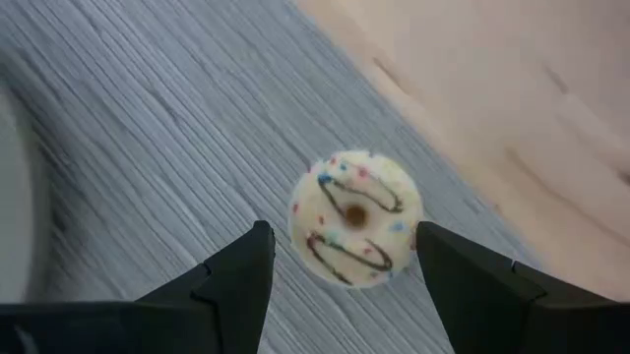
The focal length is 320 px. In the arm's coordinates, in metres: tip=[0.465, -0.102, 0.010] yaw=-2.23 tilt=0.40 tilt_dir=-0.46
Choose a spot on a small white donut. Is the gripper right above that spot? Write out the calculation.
Small white donut: at (355, 216)
Going straight down, the gripper lands at: (346, 231)
Gap right in the picture ≈ 0.004 m
Gap up in the picture ≈ 0.005 m
Picture right, in the arm's axes = (cos(yaw), sin(yaw)) = (cos(-2.23), sin(-2.23)) = (-0.612, -0.790)
Picture up, in the arm's axes = (-sin(yaw), cos(yaw)) = (0.790, -0.612)
Move = gap right × picture right + gap up × picture up = 0.004 × (-0.612, -0.790) + 0.005 × (0.790, -0.612) = (0.002, -0.006) m
New position = tip + move = (0.465, -0.102) + (0.002, -0.006) = (0.467, -0.108) m
Length of the move = √(0.002² + (-0.006)²) = 0.006 m
Lined up (within 0.02 m)? 0.006 < 0.02, so yes
